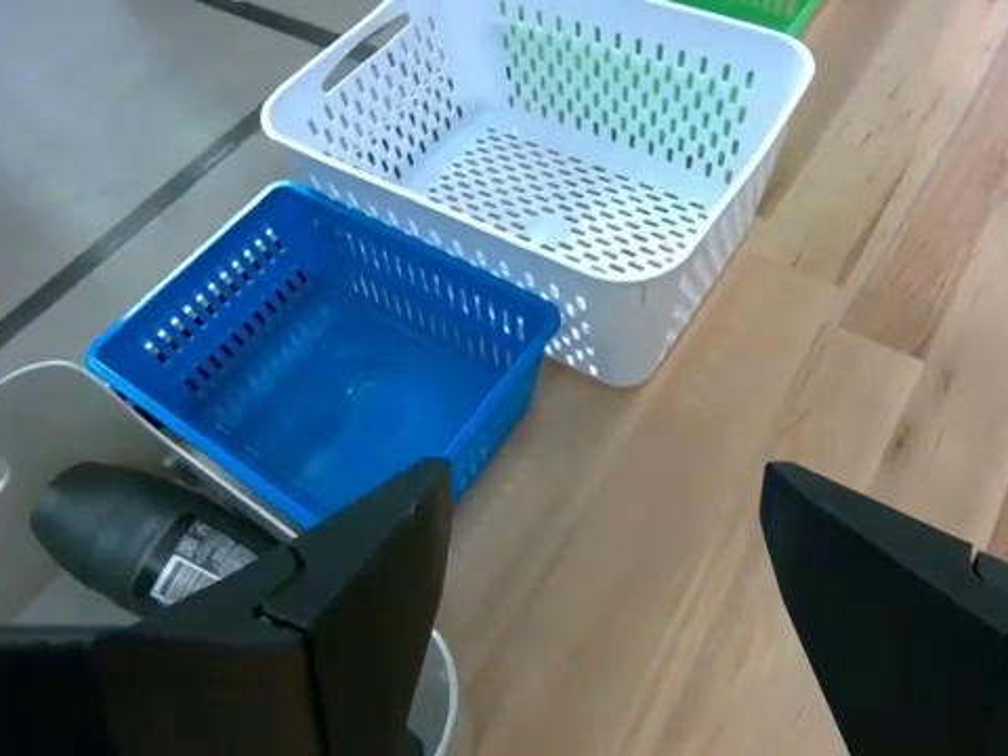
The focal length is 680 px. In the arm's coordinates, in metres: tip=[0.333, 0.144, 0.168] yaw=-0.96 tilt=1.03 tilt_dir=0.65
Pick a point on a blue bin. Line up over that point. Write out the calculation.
Blue bin: pixel (324, 368)
Spot straight below the gripper: (609, 723)
Error right in the image ≈ -0.123 m
Error up in the image ≈ 0.147 m
Image right, in the arm's axes = (cos(yaw), sin(yaw)) = (cos(-0.96), sin(-0.96)) = (0.574, -0.819)
Image up, in the arm's axes = (-sin(yaw), cos(yaw)) = (0.819, 0.574)
Move = error right × image right + error up × image up = -0.123 × (0.574, -0.819) + 0.147 × (0.819, 0.574) = (0.050, 0.185) m
Goal = tip + move = (0.333, 0.144) + (0.050, 0.185) = (0.383, 0.329) m
Distance to move = √(0.050² + 0.185²) = 0.192 m
Lined up before the move (within 0.02 m)? 0.192 ≥ 0.02, so no
